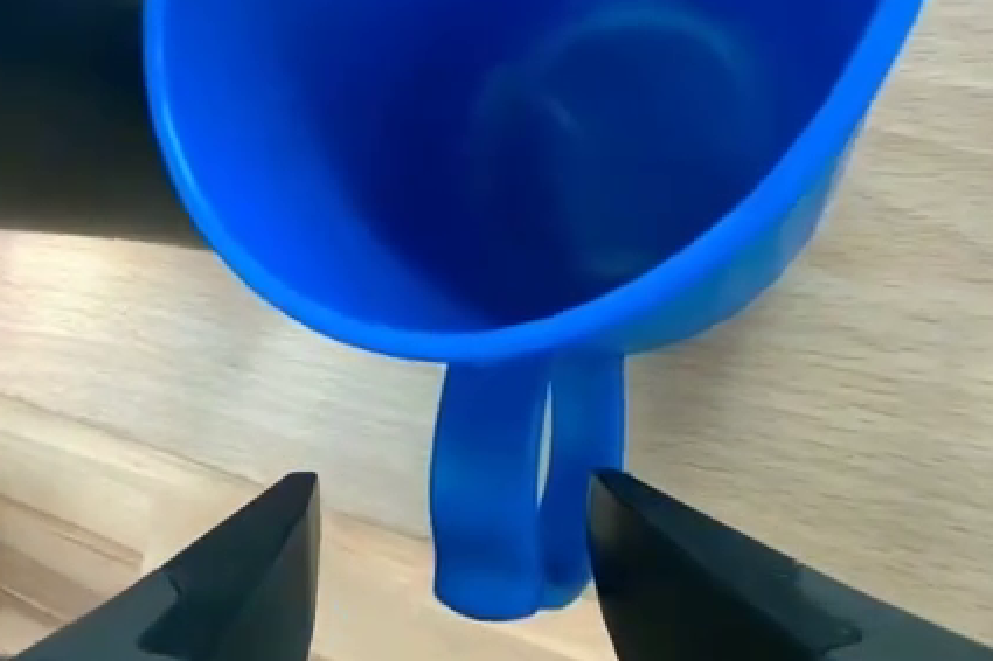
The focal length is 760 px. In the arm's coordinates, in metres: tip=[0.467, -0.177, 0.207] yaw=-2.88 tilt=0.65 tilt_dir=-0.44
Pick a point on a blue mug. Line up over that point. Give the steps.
Blue mug: at (517, 150)
Where the gripper would land: (461, 501)
Offset right in the picture ≈ -0.006 m (measured in the arm's xy plane; from this camera angle, the point appears right of the landing spot)
Offset up in the picture ≈ 0.065 m
Picture right, in the arm's axes = (cos(yaw), sin(yaw)) = (cos(-2.88), sin(-2.88)) = (-0.966, -0.259)
Picture up, in the arm's axes = (-sin(yaw), cos(yaw)) = (0.259, -0.966)
Move = offset right × picture right + offset up × picture up = -0.006 × (-0.966, -0.259) + 0.065 × (0.259, -0.966) = (0.023, -0.061) m
Target = tip + move = (0.467, -0.177) + (0.023, -0.061) = (0.490, -0.238) m
Distance to move = √(0.023² + (-0.061)²) = 0.065 m
Lined up to begin with (within 0.02 m)? 0.065 ≥ 0.02, so no
